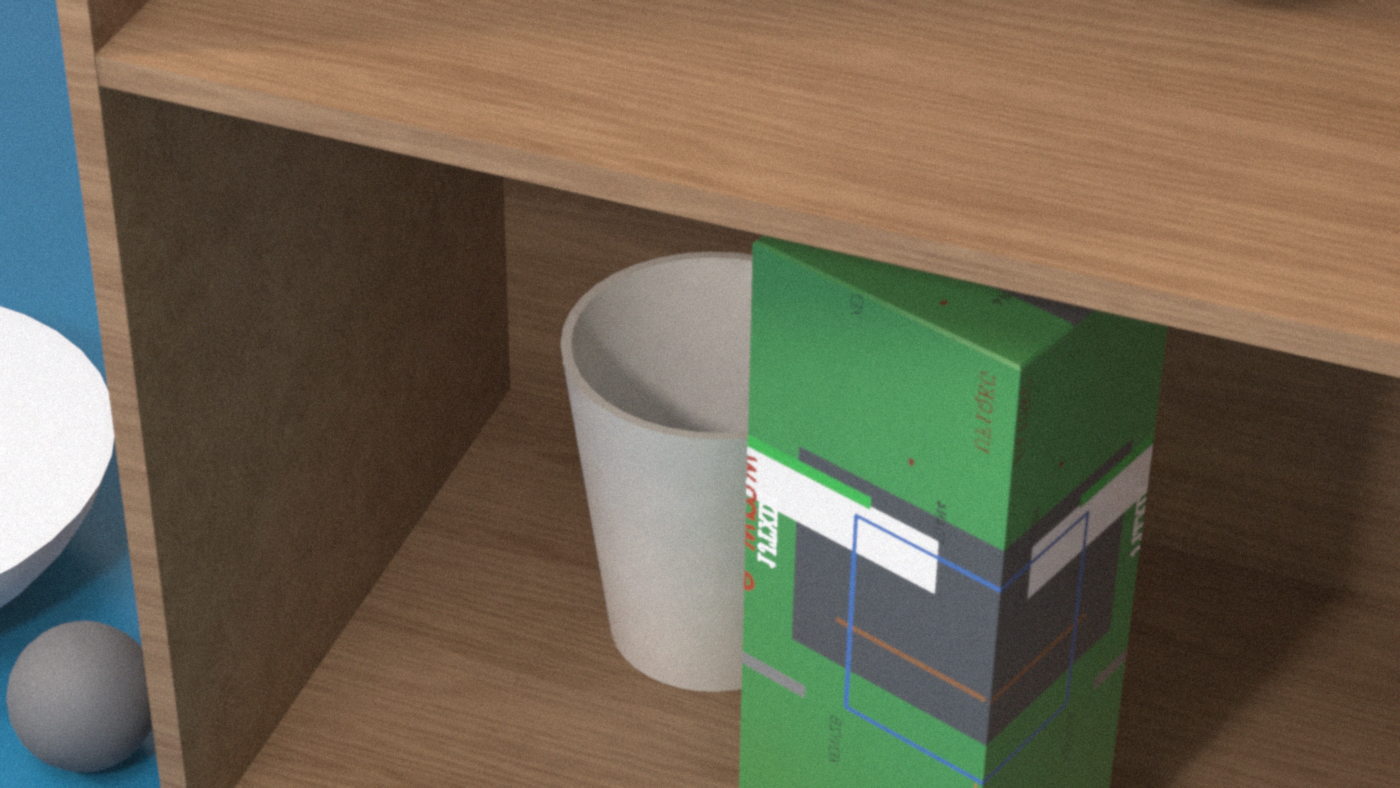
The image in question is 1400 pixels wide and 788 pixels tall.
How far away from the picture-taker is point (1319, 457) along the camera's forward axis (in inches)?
37.94

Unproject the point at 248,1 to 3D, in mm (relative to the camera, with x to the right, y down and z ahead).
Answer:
(-107, -93, 757)

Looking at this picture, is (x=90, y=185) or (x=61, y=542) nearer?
(x=90, y=185)

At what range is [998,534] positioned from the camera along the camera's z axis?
0.758 metres

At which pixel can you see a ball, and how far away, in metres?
[80,697], 0.906 metres

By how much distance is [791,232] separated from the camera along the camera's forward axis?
0.695 metres

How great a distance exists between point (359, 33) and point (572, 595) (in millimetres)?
283

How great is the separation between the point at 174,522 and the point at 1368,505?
365 millimetres

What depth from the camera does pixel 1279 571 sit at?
3.264 feet

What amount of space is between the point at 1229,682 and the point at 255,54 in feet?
1.244

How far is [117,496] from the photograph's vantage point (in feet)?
3.389

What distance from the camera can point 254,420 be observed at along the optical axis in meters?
0.872

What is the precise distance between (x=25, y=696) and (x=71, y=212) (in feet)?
0.963

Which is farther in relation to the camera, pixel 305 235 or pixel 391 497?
pixel 391 497

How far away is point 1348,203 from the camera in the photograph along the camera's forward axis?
2.283ft

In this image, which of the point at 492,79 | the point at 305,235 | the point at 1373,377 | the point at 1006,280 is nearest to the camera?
the point at 1006,280

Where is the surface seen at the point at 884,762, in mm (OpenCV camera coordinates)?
(48, 96, 830)

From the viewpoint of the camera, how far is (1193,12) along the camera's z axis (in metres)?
0.758
